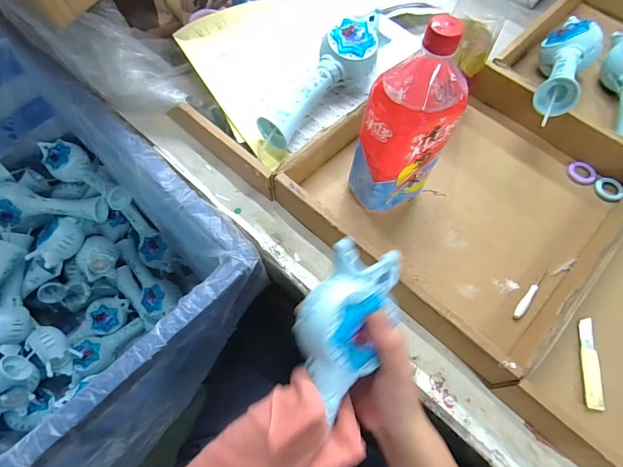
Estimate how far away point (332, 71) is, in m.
0.46
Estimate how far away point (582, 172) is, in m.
0.52
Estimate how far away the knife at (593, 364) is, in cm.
42.1
